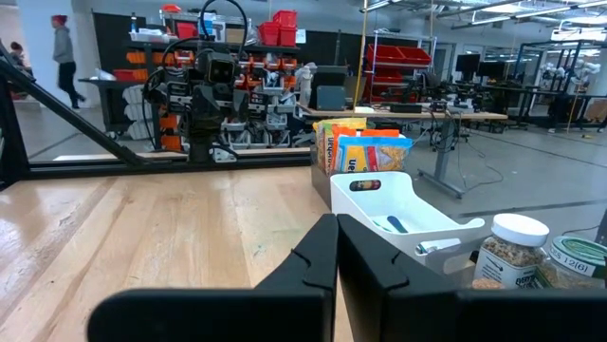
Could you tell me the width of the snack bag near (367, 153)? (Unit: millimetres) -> 57 mm
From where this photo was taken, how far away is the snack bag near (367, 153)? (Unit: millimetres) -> 505 mm
